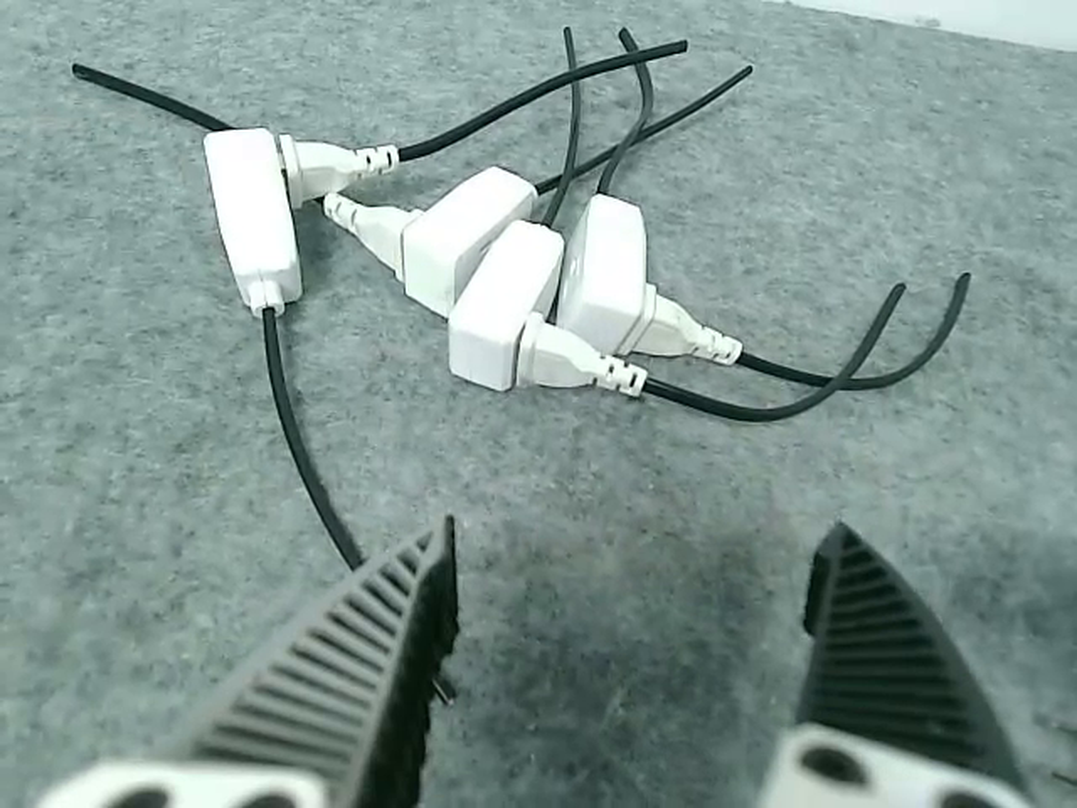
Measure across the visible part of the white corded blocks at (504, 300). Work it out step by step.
Actual size ≈ 4.5 cm
Opposite edges: (468, 379), (539, 228)
Size in the image = √((539 - 468)² + (379 - 228)²) = 167 px
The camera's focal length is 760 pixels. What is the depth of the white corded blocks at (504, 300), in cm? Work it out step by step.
Distance from the camera = focal length × actual size / size in the image = 760 × 4.5 / 167 = 20.5 cm
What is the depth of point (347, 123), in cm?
24.6
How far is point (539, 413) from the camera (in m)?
0.204
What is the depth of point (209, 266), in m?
0.211
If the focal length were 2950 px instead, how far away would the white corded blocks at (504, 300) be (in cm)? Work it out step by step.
Distance from the camera = focal length × actual size / size in the image = 2950 × 4.5 / 167 = 79.5 cm
